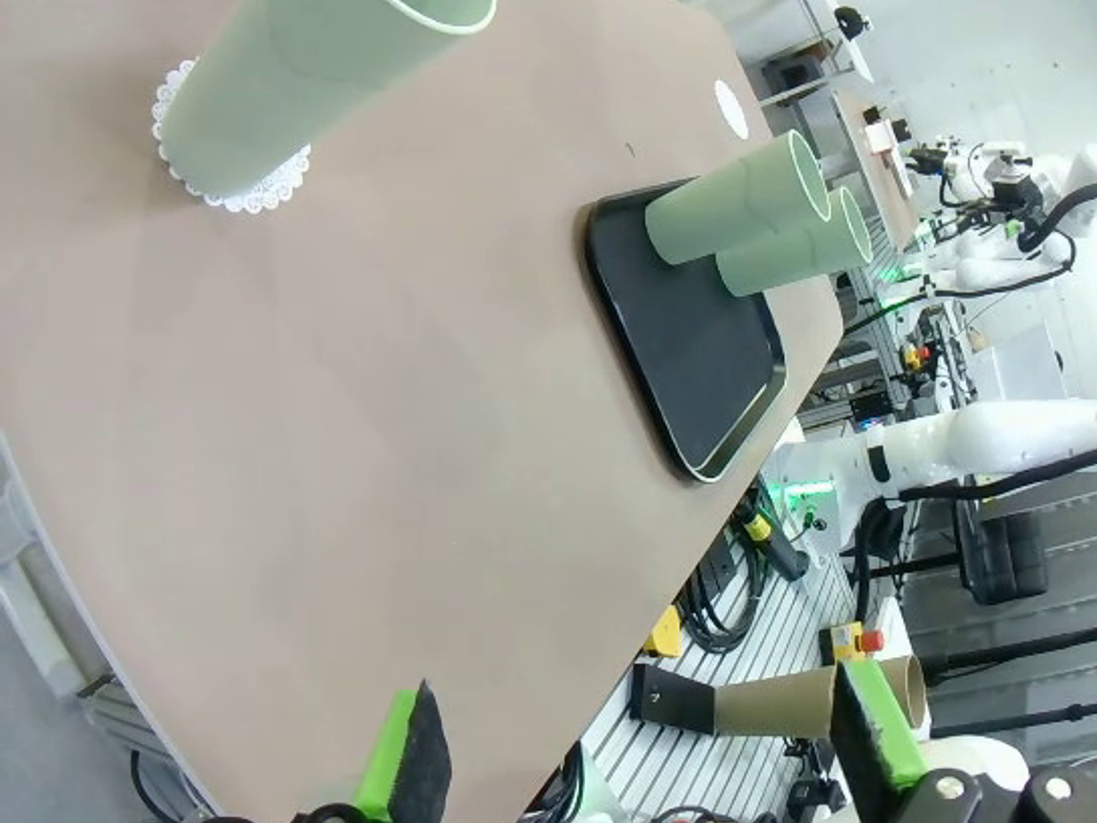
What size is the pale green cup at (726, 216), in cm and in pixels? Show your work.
True span ≈ 16.8 cm
Endpoints: (658, 251), (819, 170)
Span in the image = √((819 - 658)² + (251 - 170)²) = 180 px
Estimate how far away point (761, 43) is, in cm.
381.8
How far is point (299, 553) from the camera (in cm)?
30.7
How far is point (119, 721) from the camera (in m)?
0.729
